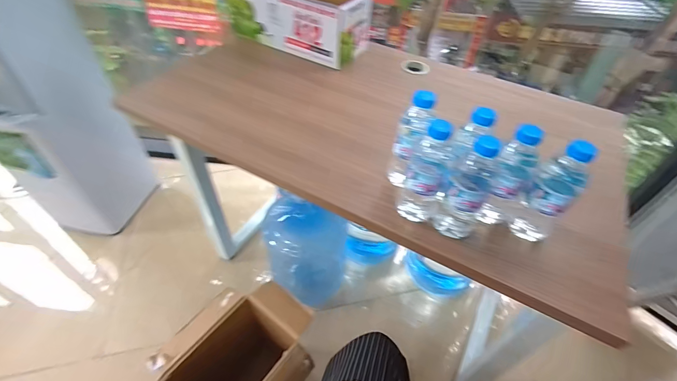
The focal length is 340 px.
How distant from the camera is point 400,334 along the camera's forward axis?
116.0 centimetres

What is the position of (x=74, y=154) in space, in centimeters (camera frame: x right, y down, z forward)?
(-87.1, -11.8, 113.3)

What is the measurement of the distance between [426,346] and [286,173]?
818 mm

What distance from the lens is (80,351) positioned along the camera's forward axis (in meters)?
1.26

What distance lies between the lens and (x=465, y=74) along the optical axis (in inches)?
33.52

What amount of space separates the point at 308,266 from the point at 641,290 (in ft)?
3.33

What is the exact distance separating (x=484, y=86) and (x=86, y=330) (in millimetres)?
1664

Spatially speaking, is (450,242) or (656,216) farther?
(656,216)

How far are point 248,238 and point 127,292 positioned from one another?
62.1 centimetres

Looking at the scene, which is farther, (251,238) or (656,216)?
(251,238)

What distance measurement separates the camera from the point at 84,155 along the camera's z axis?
116.7 cm

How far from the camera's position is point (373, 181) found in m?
0.76

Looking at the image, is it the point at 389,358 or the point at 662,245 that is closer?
the point at 389,358

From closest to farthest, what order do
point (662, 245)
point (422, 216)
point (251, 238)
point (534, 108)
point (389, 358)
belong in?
1. point (422, 216)
2. point (389, 358)
3. point (534, 108)
4. point (662, 245)
5. point (251, 238)

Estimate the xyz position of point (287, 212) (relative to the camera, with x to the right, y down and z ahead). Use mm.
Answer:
(-155, 67, 1035)

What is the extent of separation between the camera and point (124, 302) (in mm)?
1462

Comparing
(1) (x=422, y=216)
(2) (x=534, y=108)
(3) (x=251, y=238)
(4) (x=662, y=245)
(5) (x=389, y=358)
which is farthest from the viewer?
(3) (x=251, y=238)

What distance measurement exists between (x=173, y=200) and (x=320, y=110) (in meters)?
1.08

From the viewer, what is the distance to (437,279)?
126.6 cm

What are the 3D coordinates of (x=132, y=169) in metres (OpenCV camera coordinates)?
(-0.874, -0.090, 1.451)

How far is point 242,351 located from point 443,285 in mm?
724

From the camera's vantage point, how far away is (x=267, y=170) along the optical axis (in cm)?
65.8

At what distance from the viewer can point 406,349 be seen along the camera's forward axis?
1.13 meters
